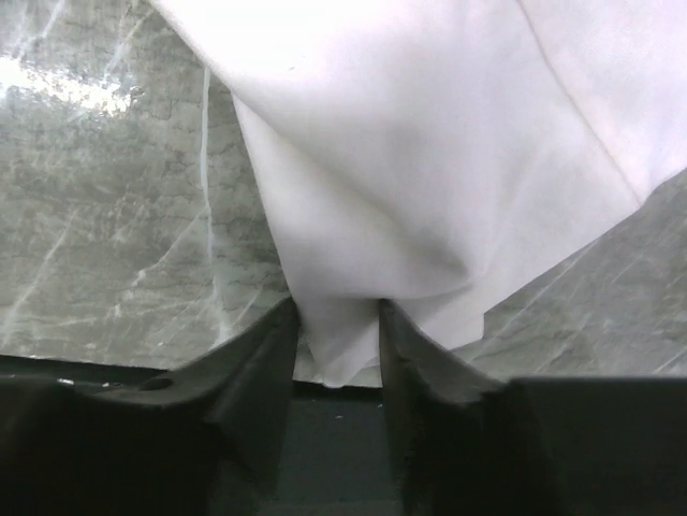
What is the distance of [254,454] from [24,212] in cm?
9.7

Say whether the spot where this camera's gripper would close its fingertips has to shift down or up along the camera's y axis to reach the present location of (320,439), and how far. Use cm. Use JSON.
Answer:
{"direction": "down", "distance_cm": 6.2}

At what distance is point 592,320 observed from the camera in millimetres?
185

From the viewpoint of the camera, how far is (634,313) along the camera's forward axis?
0.19m

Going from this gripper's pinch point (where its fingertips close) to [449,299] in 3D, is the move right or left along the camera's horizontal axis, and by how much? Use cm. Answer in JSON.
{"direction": "right", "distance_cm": 4.1}

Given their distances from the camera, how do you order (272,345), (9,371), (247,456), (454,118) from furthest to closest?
(9,371)
(454,118)
(272,345)
(247,456)

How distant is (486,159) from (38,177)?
0.13m

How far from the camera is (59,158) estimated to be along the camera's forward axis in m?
0.11

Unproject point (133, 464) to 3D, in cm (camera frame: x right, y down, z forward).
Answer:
(-2.4, 2.2, 4.5)

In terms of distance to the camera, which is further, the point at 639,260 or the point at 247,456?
the point at 639,260

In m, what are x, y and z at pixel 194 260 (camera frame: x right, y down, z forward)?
(-0.051, 0.002, 0.136)

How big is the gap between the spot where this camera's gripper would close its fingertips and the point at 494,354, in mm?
79

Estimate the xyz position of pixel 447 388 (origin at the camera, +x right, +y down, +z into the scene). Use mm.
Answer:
(16, 23, 72)

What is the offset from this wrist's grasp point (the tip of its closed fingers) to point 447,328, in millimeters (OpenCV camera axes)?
(42, 10, 15)

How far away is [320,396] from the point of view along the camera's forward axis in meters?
0.17

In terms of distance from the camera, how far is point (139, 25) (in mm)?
103

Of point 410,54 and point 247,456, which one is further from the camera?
point 410,54

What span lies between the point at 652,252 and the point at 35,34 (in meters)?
0.22

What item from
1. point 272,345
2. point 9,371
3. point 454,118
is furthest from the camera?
point 9,371

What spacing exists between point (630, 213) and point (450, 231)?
0.250ft

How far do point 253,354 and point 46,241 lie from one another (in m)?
0.08

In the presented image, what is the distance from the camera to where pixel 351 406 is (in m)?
0.18

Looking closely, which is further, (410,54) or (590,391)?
(410,54)

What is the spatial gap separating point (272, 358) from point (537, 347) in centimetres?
13.5

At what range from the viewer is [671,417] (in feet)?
0.10

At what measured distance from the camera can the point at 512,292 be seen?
0.537 ft

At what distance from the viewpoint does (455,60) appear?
11.5 cm
